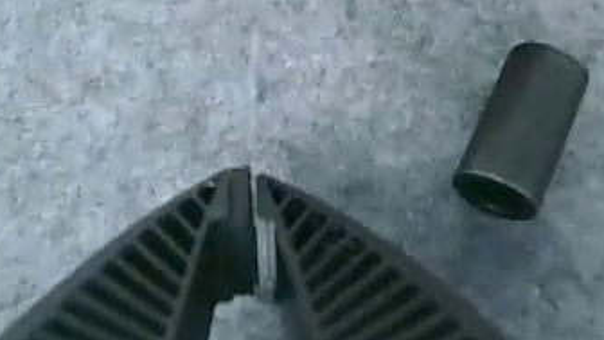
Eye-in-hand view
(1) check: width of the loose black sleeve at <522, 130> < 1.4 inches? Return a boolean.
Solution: True
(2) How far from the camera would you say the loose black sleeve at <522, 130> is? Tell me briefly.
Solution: The estimated depth of the loose black sleeve at <522, 130> from the camera is 6.5 inches.
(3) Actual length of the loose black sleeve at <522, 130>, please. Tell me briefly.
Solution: End to end, the loose black sleeve at <522, 130> spans about 1.5 inches.
